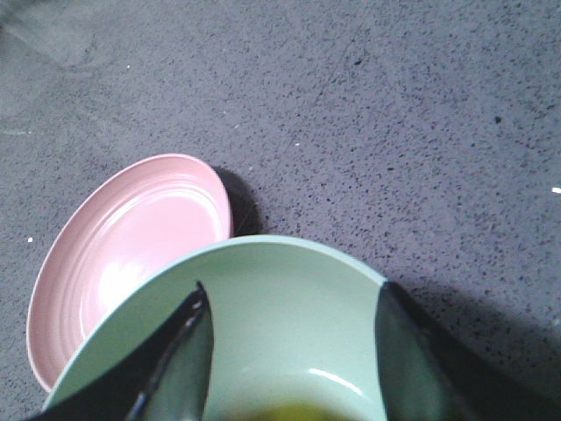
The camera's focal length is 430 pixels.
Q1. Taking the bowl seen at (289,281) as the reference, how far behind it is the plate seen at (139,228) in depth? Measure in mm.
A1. 179 millimetres

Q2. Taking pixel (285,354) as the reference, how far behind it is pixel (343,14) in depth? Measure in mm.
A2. 180 millimetres

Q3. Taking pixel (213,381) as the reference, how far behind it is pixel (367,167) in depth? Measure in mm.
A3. 73 millimetres

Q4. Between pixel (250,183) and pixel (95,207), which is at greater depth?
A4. pixel (95,207)

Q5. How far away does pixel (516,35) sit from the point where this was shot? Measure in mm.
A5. 296 millimetres

